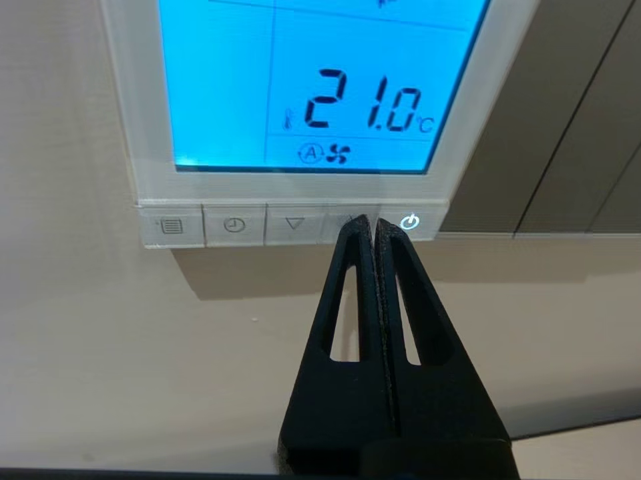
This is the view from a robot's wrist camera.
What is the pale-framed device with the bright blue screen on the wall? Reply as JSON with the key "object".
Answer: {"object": "thermostat"}
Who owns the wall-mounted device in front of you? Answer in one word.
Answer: Unknown
Is the distance from the camera to the surface at column 137, row 244 greater than the distance to the surface at column 137, row 439?
Answer: nope
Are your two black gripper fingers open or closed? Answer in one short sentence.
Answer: Your gripper fingers are closed, or very nearly so.
I'd like the distance from the camera to the lit power key seen at column 410, row 222.
Answer: approx. 0.131 m
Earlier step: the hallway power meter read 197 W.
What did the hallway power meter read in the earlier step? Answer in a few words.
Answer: It read 197 W.
Depth reading at the surface at column 117, row 253?
Answer: approx. 0.140 m
Which is the more faraway one, the surface at column 626, row 103 or the surface at column 54, row 341?
Answer: the surface at column 54, row 341
